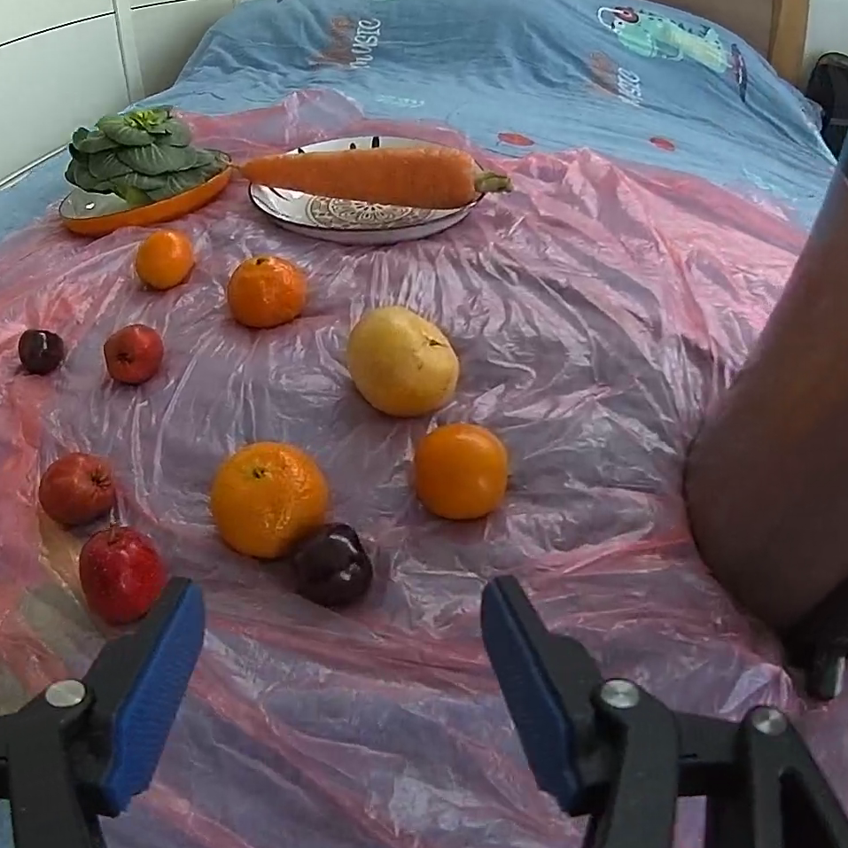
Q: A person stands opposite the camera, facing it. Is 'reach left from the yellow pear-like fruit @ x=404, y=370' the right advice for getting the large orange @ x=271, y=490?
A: No.
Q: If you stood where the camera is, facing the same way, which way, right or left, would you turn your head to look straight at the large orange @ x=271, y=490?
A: Left.
